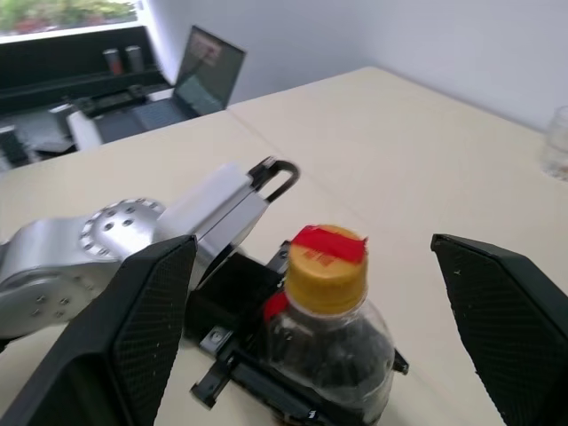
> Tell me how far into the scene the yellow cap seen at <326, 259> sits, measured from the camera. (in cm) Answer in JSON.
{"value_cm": 11.7}
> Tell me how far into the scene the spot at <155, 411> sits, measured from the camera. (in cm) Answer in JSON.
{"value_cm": 7.1}
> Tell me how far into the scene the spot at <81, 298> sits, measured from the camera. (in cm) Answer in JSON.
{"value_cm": 20.5}
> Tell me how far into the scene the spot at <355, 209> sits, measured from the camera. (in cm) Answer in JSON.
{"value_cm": 44.8}
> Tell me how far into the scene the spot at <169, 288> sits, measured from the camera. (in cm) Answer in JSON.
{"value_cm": 8.1}
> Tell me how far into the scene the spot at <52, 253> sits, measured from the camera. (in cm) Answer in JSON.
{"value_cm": 19.4}
